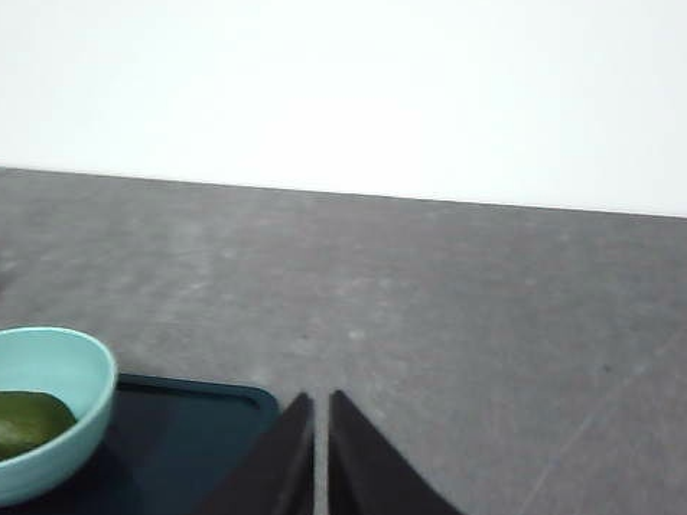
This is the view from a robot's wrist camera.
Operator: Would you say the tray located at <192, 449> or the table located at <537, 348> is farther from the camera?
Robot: The table.
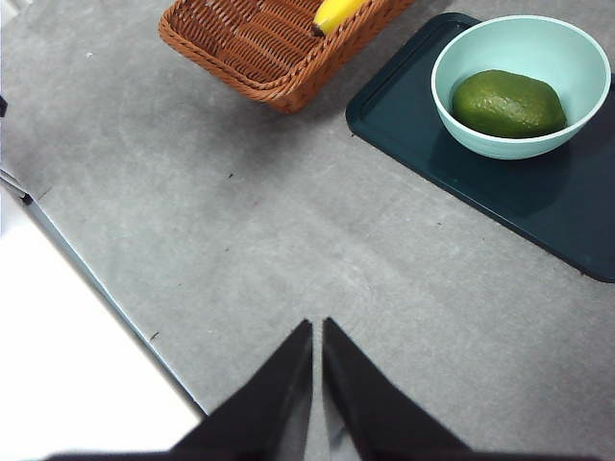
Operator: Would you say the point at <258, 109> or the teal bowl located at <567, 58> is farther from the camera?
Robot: The point at <258, 109>.
